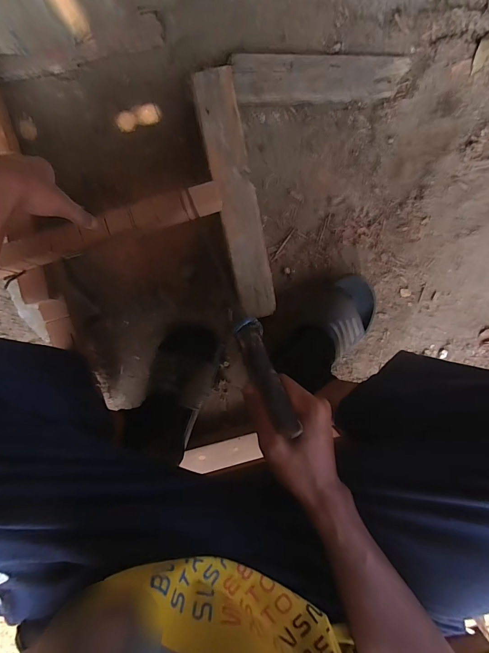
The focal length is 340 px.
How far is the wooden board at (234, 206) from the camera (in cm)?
48.3
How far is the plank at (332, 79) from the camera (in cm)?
56.8
